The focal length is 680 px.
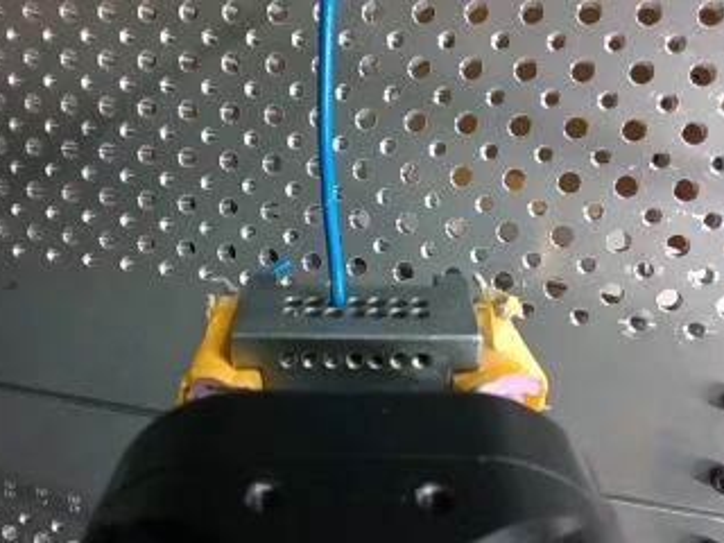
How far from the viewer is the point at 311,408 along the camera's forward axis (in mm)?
89

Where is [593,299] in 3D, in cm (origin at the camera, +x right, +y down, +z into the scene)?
(9.3, 1.1, 27.4)

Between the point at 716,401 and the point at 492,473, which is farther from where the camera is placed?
the point at 716,401

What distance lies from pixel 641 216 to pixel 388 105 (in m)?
0.11

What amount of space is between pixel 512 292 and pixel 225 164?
0.14 metres

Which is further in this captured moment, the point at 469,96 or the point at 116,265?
the point at 116,265

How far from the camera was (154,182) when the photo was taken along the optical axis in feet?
1.01

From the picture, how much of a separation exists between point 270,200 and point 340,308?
0.18 metres

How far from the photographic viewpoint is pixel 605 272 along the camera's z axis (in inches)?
10.71

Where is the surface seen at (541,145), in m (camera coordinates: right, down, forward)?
(0.071, -0.049, 0.270)

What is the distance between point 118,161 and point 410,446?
26.8cm

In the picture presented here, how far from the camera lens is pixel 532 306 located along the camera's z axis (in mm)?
285

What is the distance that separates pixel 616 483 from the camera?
0.926 ft

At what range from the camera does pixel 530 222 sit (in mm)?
277

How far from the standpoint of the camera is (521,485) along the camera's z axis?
7.7 centimetres

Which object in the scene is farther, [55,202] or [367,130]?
[55,202]

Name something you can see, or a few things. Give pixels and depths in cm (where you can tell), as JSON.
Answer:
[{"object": "connector", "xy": [351, 331], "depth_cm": 11.8}, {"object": "blue cable", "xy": [329, 145]}]

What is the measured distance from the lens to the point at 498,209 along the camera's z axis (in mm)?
279
